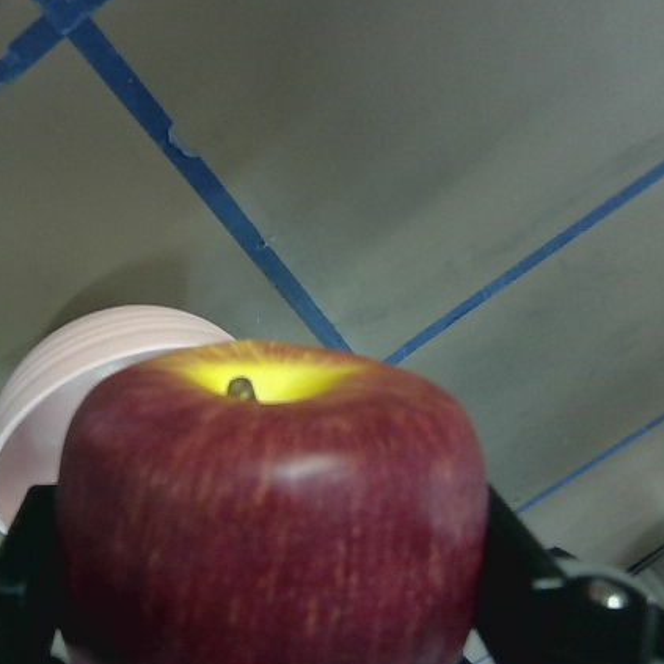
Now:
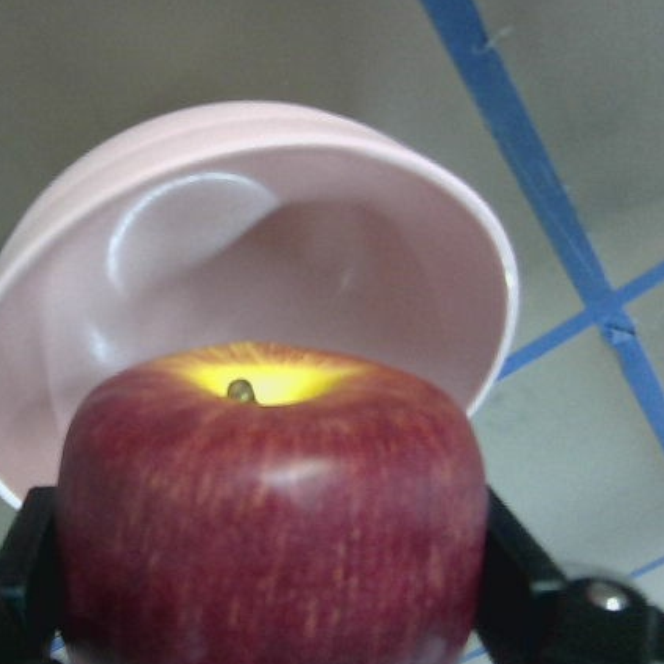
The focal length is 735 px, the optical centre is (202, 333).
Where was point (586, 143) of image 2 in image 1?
[331, 290]
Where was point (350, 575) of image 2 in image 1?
moved
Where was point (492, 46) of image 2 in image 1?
[267, 245]
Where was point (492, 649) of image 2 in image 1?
on the gripper
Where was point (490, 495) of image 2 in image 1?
on the gripper
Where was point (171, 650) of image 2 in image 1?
moved
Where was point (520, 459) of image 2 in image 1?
hidden
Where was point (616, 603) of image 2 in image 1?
on the gripper
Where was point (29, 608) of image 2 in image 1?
on the gripper
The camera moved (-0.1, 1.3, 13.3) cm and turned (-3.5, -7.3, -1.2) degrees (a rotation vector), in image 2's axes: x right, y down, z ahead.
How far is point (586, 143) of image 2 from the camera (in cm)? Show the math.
In image 1: (331, 290)
Lens distortion: small
Without the rotation = (331, 290) rotated by (3.5, 7.3, 1.2) degrees = (433, 246)
Parallax in x = 433 - 586 = -153 px
Pixels from centre = 433 - 202 = 231 px
Depth = (focal length × move right - pixels from centre × move ahead) / parallax = (735 × (-0.1) - 231 × 13.3) / (-153) = (-73.5 - 3072.3) / (-153) = -3145.8 / (-153) = 20.6 cm
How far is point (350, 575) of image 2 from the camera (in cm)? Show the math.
In image 1: it moved, so can't triangulate
Depth by eye ≈ 10.8 cm
